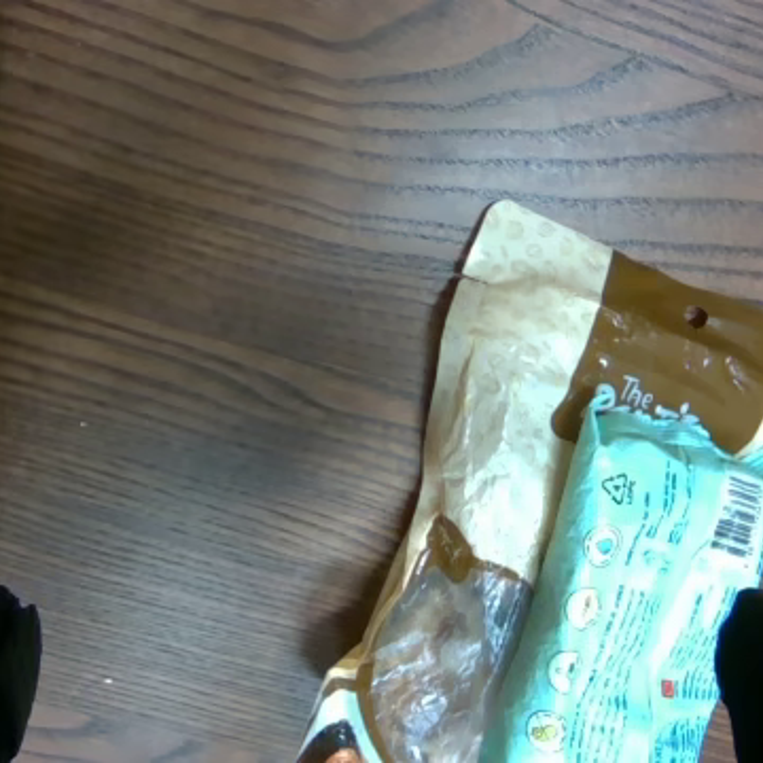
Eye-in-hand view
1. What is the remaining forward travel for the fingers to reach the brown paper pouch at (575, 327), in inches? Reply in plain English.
The brown paper pouch at (575, 327) lies ahead of the gripper tips, along the gripper axis, by 5.1 inches.
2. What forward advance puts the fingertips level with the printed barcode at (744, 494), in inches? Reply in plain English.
Depth-wise, along the approach, the printed barcode at (744, 494) lies in front of the fingers by 4.2 inches.
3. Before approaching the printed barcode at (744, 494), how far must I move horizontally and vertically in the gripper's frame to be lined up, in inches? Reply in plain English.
Aligning the claw with the printed barcode at (744, 494) in gripper coordinates takes 4.8 inches right and 2.1 inches down.
